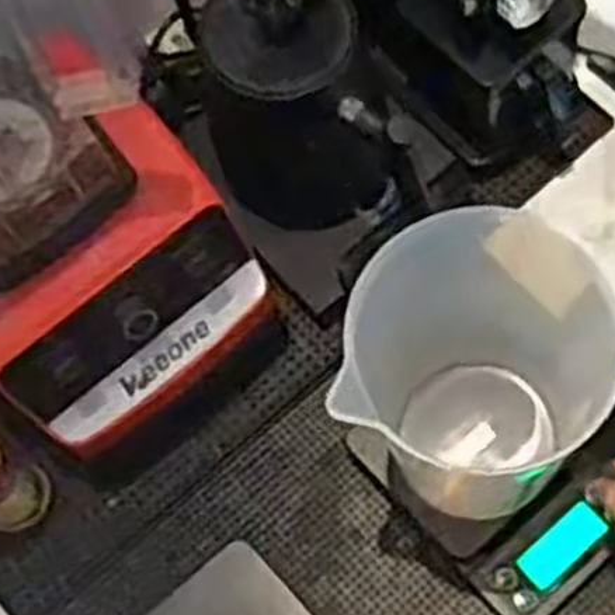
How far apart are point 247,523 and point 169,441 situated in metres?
0.08

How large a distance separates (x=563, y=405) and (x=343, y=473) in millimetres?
167

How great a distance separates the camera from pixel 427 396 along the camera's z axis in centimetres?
72.8

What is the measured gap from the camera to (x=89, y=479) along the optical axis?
0.76 meters

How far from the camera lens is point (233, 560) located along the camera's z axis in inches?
27.51

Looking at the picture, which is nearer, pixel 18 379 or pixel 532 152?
pixel 18 379

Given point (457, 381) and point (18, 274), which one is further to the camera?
point (457, 381)

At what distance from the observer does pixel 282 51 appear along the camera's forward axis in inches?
27.23

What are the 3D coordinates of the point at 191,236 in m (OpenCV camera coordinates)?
(-0.071, -0.043, 0.674)

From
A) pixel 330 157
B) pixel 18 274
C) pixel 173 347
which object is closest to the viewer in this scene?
pixel 18 274

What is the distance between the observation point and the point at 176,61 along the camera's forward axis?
2.736ft

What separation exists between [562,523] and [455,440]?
9.5cm

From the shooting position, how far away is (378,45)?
2.691ft

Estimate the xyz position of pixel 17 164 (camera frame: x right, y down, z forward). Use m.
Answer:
(-0.169, -0.082, 0.650)

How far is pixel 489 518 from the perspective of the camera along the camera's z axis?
2.310 feet

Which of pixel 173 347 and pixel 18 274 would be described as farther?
pixel 173 347

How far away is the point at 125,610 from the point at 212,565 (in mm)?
85

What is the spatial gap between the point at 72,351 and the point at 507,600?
0.33 metres

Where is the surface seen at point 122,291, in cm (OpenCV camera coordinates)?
(-11.3, -0.9, 66.8)

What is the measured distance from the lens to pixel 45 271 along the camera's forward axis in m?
0.65

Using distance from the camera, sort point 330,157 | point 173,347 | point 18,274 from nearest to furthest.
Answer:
point 18,274, point 173,347, point 330,157

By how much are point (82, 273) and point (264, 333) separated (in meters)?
0.17

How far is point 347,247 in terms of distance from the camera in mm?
793
